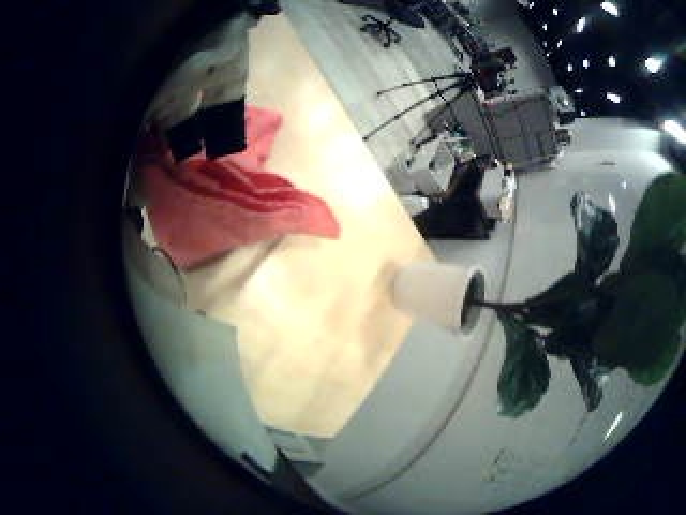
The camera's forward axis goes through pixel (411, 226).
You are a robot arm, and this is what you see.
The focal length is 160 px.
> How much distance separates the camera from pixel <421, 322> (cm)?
89.9cm
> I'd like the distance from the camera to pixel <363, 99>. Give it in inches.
47.3in
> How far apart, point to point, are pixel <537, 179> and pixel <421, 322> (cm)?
175.4cm
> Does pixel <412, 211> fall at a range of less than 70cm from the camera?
no
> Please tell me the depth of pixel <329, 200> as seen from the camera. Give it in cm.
32.2cm
